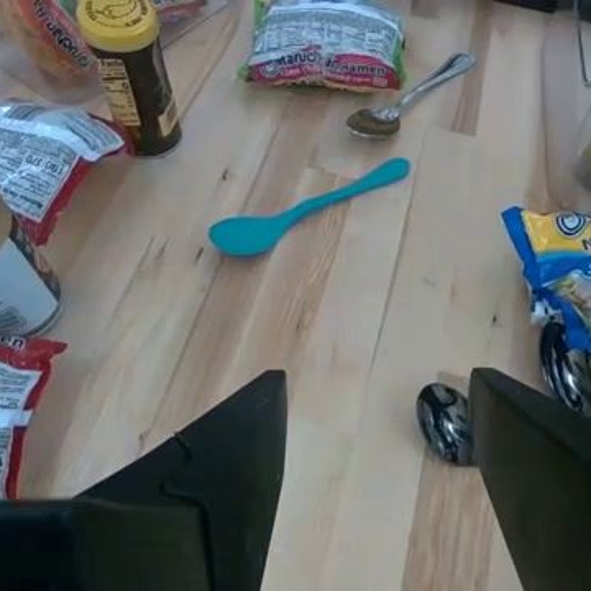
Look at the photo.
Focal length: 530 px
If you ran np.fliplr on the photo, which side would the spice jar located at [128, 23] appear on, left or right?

Right.

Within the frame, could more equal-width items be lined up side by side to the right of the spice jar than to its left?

Yes.

